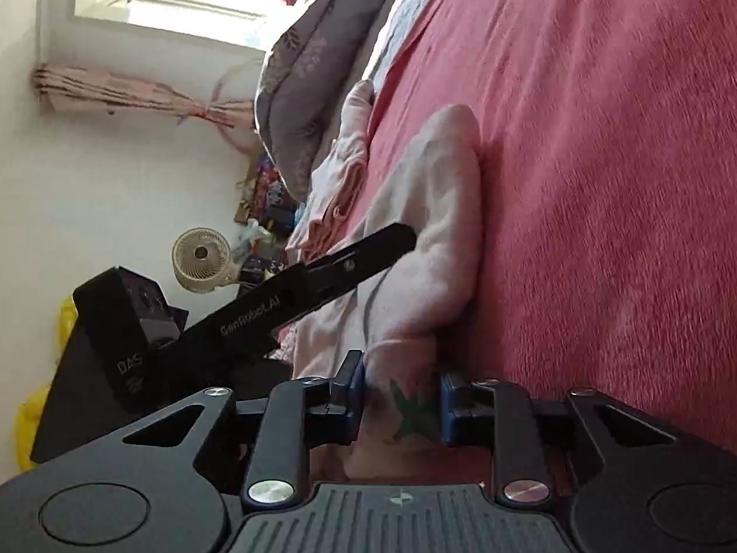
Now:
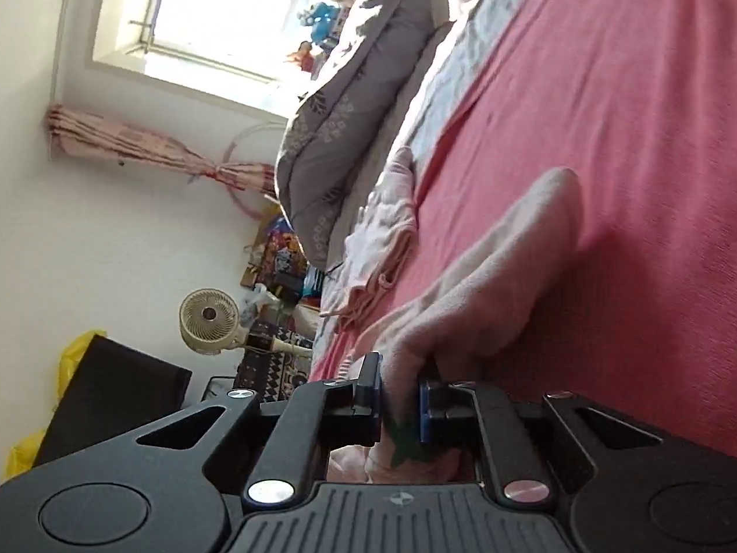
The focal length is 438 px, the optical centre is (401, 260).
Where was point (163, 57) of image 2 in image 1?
[146, 4]
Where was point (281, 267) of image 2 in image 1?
[272, 201]
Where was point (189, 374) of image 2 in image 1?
[185, 313]
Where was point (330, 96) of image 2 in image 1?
[302, 32]
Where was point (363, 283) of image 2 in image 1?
[320, 217]
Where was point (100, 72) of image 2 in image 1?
[84, 25]
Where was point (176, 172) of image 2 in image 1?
[164, 115]
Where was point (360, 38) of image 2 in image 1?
out of view
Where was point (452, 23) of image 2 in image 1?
out of view
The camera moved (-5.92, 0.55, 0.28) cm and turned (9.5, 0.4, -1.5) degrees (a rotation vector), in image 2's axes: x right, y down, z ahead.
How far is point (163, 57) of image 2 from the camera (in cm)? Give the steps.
Match in image 1: (146, 4)
Lens distortion: too large to triangulate
Depth by eye ≈ 268.0 cm
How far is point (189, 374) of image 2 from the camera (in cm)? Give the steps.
Match in image 1: (185, 313)
Lens distortion: too large to triangulate
Depth by eye ≈ 174.5 cm
